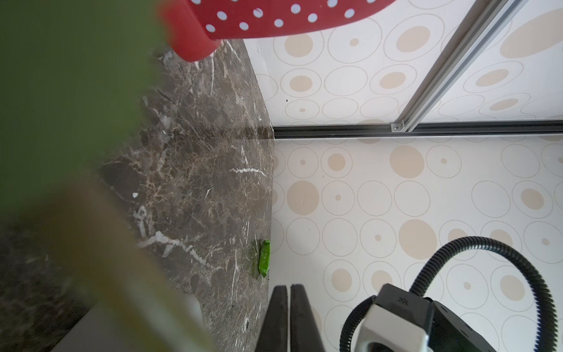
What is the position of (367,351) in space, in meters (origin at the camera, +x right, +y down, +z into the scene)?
(0.053, 0.100, 0.135)

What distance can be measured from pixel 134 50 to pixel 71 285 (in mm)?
132

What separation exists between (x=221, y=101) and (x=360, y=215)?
0.544 m

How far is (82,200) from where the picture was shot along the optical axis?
11.4 centimetres

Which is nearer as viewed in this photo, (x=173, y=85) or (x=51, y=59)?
(x=51, y=59)

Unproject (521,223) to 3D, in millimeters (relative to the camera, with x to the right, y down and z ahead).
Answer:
(694, 127, 614)

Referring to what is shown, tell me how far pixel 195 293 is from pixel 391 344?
17.9 cm

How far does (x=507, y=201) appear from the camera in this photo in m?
0.632

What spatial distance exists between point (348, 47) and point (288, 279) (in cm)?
58.1

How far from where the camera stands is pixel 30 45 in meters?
0.092

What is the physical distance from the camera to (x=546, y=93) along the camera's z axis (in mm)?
535

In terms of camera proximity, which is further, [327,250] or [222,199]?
[327,250]

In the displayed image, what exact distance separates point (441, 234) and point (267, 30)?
0.723 meters

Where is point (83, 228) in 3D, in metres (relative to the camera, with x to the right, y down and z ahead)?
(-0.100, 0.025, 0.114)

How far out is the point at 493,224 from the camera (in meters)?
0.622

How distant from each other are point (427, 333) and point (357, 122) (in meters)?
0.662

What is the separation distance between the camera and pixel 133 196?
14.5 cm

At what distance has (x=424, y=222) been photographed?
0.644m

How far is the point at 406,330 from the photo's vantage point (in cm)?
12.0

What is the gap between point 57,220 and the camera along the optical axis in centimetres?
10.3

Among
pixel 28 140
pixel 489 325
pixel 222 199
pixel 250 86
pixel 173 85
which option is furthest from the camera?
pixel 489 325

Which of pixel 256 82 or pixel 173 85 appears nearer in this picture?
pixel 173 85

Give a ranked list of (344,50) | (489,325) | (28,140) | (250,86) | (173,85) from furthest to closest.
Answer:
1. (489,325)
2. (344,50)
3. (250,86)
4. (173,85)
5. (28,140)
